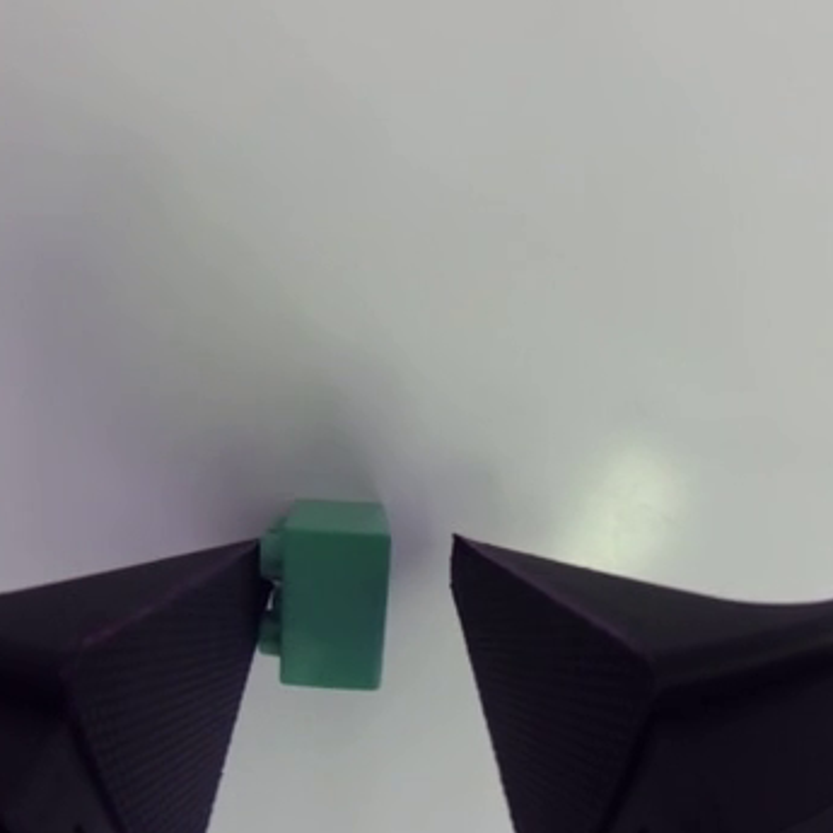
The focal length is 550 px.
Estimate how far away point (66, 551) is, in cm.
12.2
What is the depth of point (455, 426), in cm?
12.4
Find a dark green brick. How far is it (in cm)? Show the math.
Position in the image: (331, 592)
Edge pixels: (271, 595), (387, 595)
Size in the image = 387 - 271 = 116 px
Real size ≈ 2.5 cm
Distance from the camera = focal length × real size / size in the image = 550 × 2.5 / 116 = 11.9 cm
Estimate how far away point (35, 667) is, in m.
0.043
